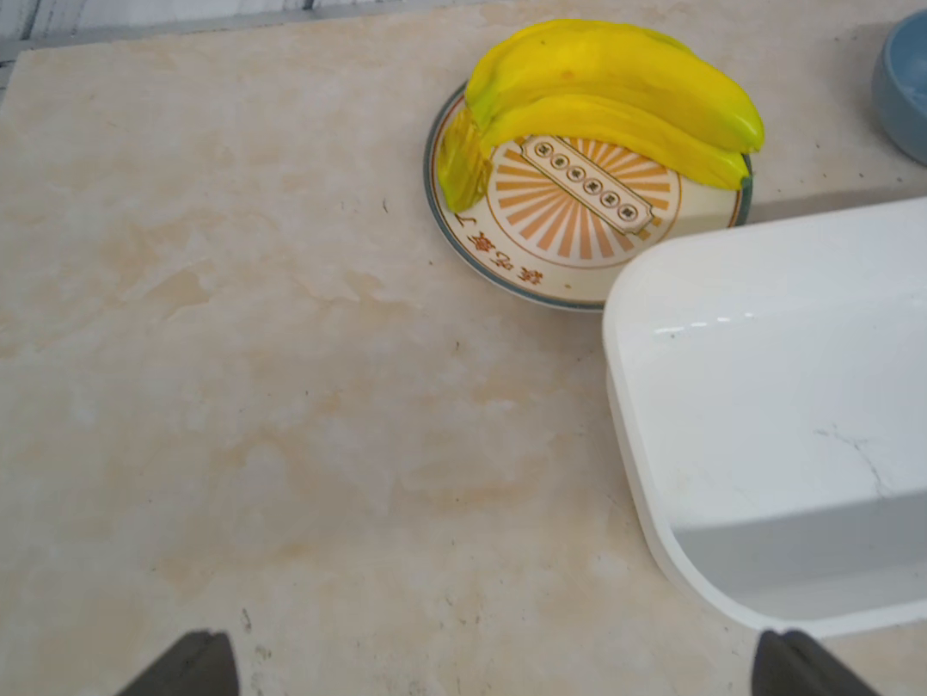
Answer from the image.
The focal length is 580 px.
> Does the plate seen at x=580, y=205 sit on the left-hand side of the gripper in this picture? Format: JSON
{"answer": false}
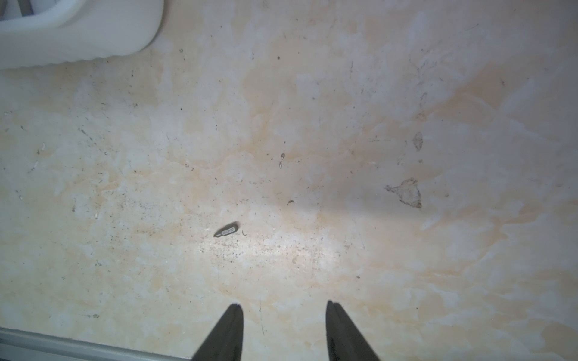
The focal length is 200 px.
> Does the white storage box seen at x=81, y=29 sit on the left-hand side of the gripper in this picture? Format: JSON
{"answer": true}
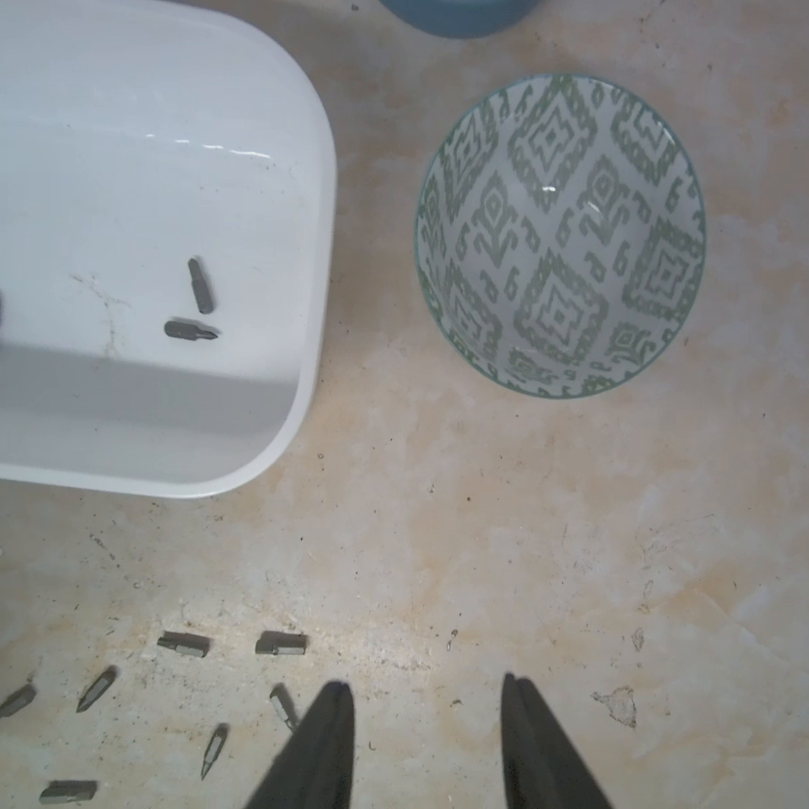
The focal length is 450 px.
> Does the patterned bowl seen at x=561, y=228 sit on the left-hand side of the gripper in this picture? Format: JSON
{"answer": false}
